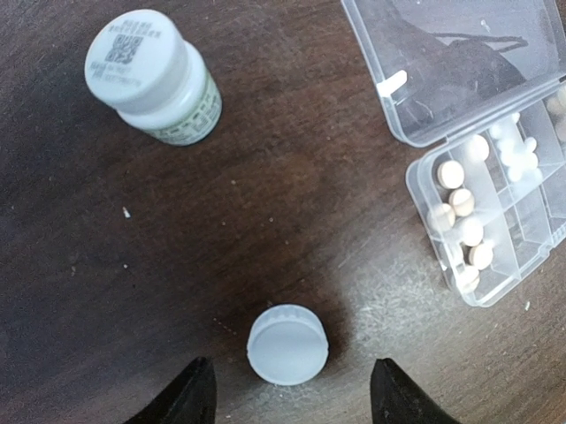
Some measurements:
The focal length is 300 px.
- Sorting items by how far they are from the camera, closest first, does the white cap at x=287, y=344 come after the small bottle at x=144, y=71?
= yes
- To grab the white cap at x=287, y=344 from the side while staying clear of the small bottle at x=144, y=71, approach from its right or left side, camera's view?
= right
- To nest the white cap at x=287, y=344 onto the small bottle at x=144, y=71, which horizontal direction must the white cap at x=287, y=344 move as the camera sees it: right or left?
= left
- Making a collage where they overlap and the real depth order is kept, which of the white cap at x=287, y=344 or the small bottle at x=144, y=71 goes behind?
= the white cap
